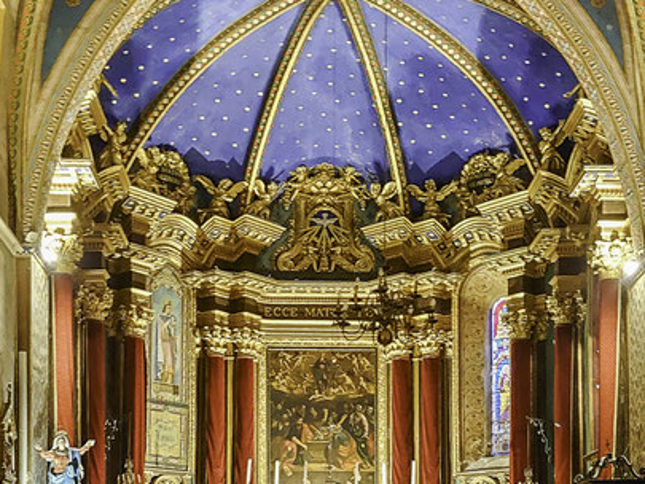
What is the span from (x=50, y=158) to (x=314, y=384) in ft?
30.0

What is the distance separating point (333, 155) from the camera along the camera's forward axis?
25.1 metres

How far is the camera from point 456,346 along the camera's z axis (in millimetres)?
24515

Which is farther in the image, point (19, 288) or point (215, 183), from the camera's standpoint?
point (215, 183)

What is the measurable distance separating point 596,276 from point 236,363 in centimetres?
683

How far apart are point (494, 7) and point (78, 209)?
20.0 feet

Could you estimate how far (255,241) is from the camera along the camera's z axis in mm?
24691

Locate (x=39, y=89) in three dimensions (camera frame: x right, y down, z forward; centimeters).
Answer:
(-306, -164, 1705)

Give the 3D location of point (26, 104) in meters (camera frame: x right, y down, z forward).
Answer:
(-3.15, -1.46, 16.77)

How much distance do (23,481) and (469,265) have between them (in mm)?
9783

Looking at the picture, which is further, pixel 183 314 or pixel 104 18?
pixel 183 314

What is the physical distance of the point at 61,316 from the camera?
67.5 feet

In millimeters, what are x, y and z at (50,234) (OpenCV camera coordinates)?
(-3261, -84, 18834)

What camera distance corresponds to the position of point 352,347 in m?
25.2

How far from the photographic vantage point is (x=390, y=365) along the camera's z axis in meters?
24.9

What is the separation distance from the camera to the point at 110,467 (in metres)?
22.1

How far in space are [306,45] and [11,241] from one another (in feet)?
26.7

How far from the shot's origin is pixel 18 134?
16.7m

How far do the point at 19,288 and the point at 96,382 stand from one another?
5.45 m

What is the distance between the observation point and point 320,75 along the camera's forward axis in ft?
78.1
